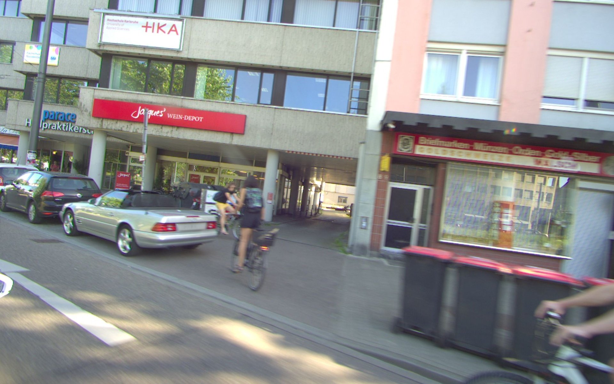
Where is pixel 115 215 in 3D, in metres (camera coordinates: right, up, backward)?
(-4.09, -0.31, -6.70)

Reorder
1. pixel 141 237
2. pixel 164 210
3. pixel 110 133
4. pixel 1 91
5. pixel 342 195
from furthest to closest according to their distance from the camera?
pixel 342 195 → pixel 1 91 → pixel 110 133 → pixel 164 210 → pixel 141 237

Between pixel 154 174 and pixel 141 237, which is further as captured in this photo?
pixel 154 174

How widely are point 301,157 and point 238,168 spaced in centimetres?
627

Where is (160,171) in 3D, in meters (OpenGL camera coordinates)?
(-10.07, 1.94, -21.45)

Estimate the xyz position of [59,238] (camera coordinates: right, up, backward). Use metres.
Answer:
(-5.90, -0.86, -7.48)

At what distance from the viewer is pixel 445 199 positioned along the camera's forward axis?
885 centimetres

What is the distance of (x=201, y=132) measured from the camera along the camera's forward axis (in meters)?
15.7

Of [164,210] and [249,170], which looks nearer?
[164,210]

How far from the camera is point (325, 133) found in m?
15.2

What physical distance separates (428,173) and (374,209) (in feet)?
10.2

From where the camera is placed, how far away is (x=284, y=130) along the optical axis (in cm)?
1534

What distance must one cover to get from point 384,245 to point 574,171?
213 inches

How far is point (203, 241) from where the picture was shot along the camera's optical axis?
700 cm

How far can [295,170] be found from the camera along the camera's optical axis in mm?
24890

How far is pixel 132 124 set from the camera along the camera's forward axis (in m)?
16.0

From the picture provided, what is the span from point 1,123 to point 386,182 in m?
34.3

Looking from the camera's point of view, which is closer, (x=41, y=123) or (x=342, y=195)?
(x=41, y=123)

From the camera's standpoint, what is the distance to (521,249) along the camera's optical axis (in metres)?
9.16

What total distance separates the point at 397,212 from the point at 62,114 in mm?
22993

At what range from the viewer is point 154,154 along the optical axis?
21598 millimetres

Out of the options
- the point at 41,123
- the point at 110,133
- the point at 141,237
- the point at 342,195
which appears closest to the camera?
the point at 141,237

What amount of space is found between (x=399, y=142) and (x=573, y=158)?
4.57m
